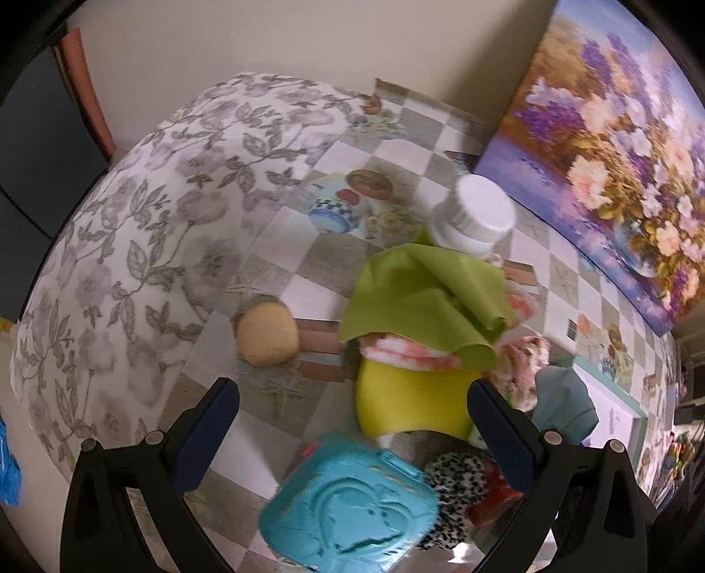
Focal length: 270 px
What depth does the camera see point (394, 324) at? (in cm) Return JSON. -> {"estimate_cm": 17.9}
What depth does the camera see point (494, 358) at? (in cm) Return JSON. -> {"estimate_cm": 13.9}
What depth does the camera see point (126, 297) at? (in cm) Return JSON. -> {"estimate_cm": 20.4}
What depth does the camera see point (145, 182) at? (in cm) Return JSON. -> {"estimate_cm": 25.0}
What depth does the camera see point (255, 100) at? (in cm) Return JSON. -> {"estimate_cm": 32.2}
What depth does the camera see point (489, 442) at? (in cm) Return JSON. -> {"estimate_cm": 8.4}
